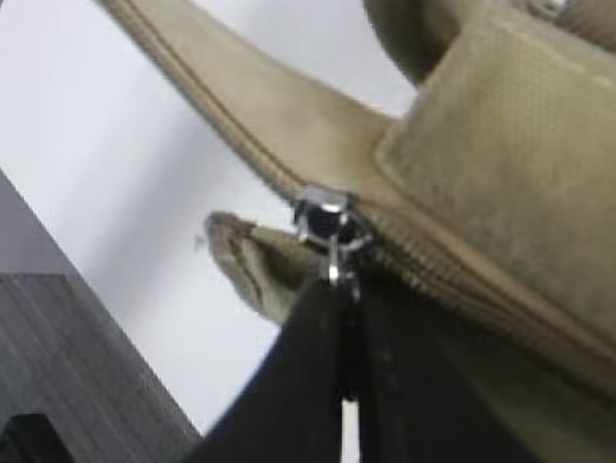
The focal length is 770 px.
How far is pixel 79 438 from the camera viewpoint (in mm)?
1662

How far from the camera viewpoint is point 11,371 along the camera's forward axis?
1823mm

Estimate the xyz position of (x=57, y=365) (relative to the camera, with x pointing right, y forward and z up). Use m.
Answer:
(-0.525, 1.715, -0.280)

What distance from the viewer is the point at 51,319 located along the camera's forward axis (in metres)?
1.729

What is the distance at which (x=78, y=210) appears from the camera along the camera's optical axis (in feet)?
1.745

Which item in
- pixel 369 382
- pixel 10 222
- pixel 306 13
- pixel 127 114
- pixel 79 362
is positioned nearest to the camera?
pixel 369 382

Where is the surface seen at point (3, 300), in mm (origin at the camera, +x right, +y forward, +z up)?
(-687, 1846, -153)

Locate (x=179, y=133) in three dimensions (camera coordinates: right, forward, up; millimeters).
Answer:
(-77, 469, 59)

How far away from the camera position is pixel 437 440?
3.04 inches

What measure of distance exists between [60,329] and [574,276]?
1703 mm

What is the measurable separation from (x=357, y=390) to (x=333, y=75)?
30.4 cm

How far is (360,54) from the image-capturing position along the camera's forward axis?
1.262 feet

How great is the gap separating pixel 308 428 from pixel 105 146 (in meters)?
0.459

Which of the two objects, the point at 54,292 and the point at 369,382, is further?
the point at 54,292

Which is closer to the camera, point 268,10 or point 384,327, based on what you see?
point 384,327

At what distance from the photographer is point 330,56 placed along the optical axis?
39.7 centimetres

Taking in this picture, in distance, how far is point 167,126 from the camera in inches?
18.75

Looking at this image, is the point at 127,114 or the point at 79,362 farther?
the point at 79,362

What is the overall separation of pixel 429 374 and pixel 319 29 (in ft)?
1.101

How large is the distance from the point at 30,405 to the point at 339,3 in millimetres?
1587

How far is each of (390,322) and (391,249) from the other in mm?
15

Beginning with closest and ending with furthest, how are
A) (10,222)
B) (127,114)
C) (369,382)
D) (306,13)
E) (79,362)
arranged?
(369,382)
(306,13)
(127,114)
(10,222)
(79,362)

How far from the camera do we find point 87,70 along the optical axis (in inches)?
20.72
